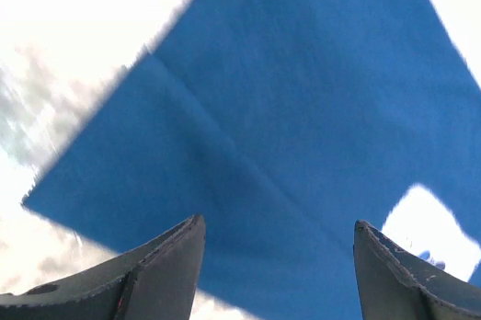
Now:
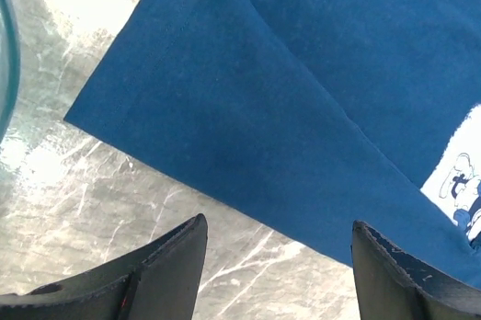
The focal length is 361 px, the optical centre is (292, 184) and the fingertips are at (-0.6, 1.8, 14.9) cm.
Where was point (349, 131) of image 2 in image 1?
[290, 215]
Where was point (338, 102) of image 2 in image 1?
[281, 188]
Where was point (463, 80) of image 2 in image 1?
[400, 164]
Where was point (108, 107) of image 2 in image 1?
[62, 194]
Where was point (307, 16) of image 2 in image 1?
[255, 115]
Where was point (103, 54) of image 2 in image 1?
[61, 152]
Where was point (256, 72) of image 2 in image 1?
[204, 164]
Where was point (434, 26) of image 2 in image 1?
[374, 121]
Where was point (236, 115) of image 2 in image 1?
[184, 200]
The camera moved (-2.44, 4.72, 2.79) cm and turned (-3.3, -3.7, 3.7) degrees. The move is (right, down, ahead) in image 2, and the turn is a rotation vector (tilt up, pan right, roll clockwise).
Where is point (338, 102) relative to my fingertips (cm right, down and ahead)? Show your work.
In image 1: (281, 188)
Lens distortion: small
Corrected for the turn = (281, 188) rotated by (3.3, 3.7, -3.7) degrees = (304, 167)
Shift in y = 167 - 102 = 65 px
Pixels from centre = 167 - 184 = -17 px
Depth = (focal length * move down - pixels from centre * move ahead) / shift = (361 * 4.72 - (-17) * 2.79) / 65 = (1703.92 - (-47.43)) / 65 = 1751.35 / 65 = 26.9 cm
Right of the camera = (x - centre x) * depth / focal length = (338 - 292) * 26.9 / 361 = 3.4 cm
Down from the camera = (y - centre y) * depth / focal length = (102 - 184) * 26.9 / 361 = -6.1 cm
From the fingertips = (right, down, depth) - fingertips = (3.4, -6.1, 26.9) - (-0.6, 1.8, 14.9) = (4.0, -7.9, 12.0) cm
Between the fingers? no
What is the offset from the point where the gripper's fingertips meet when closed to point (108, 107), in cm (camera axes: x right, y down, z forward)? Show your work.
In image 1: (62, 194)
Lens distortion: small
Corrected for the turn = (62, 194) rotated by (3.3, 3.7, -3.7) degrees = (94, 187)
Shift in y = 187 - 107 = 80 px
Pixels from centre = 187 - 184 = 3 px
Depth = (focal length * move down - pixels from centre * move ahead) / shift = (361 * 4.72 - 3 * 2.79) / 80 = (1703.92 - 8.37) / 80 = 1695.55 / 80 = 21.2 cm
Right of the camera = (x - centre x) * depth / focal length = (108 - 292) * 21.2 / 361 = -10.8 cm
Down from the camera = (y - centre y) * depth / focal length = (107 - 184) * 21.2 / 361 = -4.5 cm
From the fingertips = (right, down, depth) - fingertips = (-10.8, -4.5, 21.2) - (-0.6, 1.8, 14.9) = (-10.2, -6.3, 6.3) cm
Between the fingers? no
